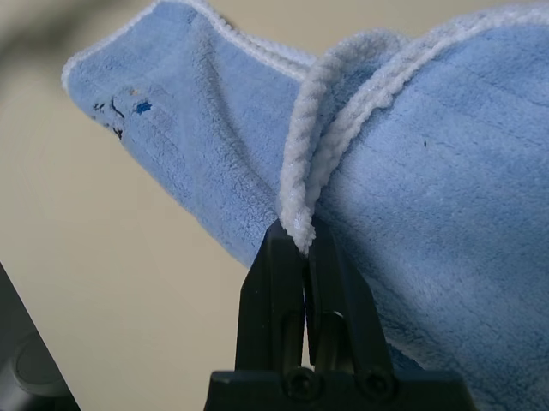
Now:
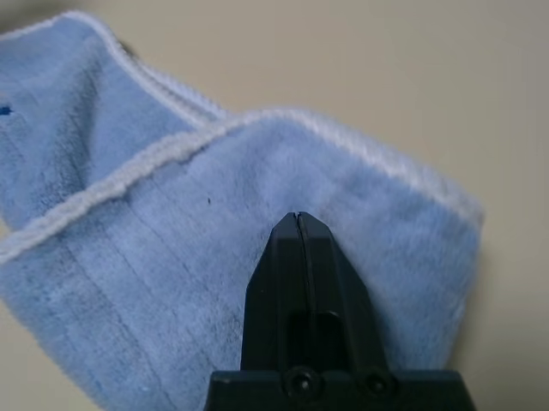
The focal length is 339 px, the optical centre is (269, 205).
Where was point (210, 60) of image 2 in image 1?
[315, 14]
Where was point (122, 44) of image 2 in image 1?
[224, 18]
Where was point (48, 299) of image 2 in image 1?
hidden
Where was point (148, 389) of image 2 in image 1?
hidden
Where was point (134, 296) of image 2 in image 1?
hidden
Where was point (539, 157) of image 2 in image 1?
out of view
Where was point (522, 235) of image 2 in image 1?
out of view
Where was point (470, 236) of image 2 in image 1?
out of view
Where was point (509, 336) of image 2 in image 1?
out of view
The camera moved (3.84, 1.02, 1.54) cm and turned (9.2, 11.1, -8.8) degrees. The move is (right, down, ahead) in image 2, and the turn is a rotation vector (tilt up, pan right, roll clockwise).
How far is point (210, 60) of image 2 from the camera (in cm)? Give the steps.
Same point in image 1: (315, 14)
Lens distortion: small
Without the rotation = (315, 14) rotated by (-9.2, -11.1, 8.8) degrees = (271, 86)
Shift in x = 271 - 210 = 61 px
Pixels from centre = 271 - 269 = 2 px
Depth = (focal length · move right - pixels from centre · move ahead) / shift = (339 · 3.84 - 2 · 1.54) / 61 = (1301.76 - 3.08) / 61 = 1298.68 / 61 = 21.3 cm
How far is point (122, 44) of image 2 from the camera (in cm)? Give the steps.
Same point in image 1: (224, 18)
Lens distortion: small
Without the rotation = (224, 18) rotated by (-9.2, -11.1, 8.8) degrees = (185, 69)
Shift in x = 185 - 122 = 63 px
Pixels from centre = 185 - 269 = -84 px
Depth = (focal length · move right - pixels from centre · move ahead) / shift = (339 · 3.84 - (-84) · 1.54) / 63 = (1301.76 - (-129.36)) / 63 = 1431.12 / 63 = 22.7 cm
